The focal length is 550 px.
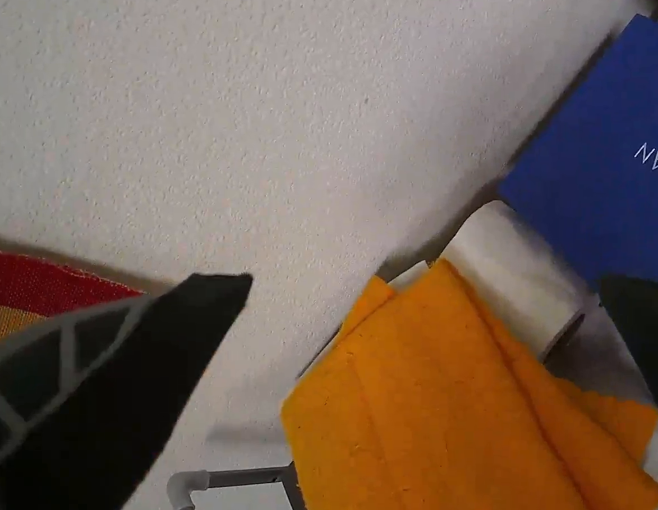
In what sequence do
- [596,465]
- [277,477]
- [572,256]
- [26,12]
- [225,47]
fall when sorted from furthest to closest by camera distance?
[277,477]
[572,256]
[225,47]
[596,465]
[26,12]

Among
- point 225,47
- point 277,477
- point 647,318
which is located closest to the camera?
point 647,318

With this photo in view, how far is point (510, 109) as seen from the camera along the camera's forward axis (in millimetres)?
428

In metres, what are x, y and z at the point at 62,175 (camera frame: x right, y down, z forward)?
(-0.151, -0.041, 0.315)

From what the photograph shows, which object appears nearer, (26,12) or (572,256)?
(26,12)

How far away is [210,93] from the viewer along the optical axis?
0.32 m

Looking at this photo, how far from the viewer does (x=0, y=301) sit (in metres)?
0.34

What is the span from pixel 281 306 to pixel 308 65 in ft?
0.66

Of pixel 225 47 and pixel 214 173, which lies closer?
pixel 225 47

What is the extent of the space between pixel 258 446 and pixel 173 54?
0.40 meters

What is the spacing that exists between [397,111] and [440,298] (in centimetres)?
13.5

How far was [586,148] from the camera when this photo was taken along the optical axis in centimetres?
34.4

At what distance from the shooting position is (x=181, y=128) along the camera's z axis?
326 millimetres

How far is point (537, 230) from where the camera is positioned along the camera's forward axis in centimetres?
36.1

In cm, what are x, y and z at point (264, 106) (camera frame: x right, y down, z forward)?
(-4.2, -9.0, 33.8)

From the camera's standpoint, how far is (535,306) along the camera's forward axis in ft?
1.20

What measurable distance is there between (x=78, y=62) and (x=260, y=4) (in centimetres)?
10.1

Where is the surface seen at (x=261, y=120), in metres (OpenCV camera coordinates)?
(-0.045, -0.082, 0.343)

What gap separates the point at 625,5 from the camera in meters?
0.41

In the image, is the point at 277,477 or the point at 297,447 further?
the point at 277,477

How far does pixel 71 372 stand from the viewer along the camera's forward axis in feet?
0.26

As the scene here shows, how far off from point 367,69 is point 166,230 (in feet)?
0.55

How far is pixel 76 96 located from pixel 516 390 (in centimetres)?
28.9
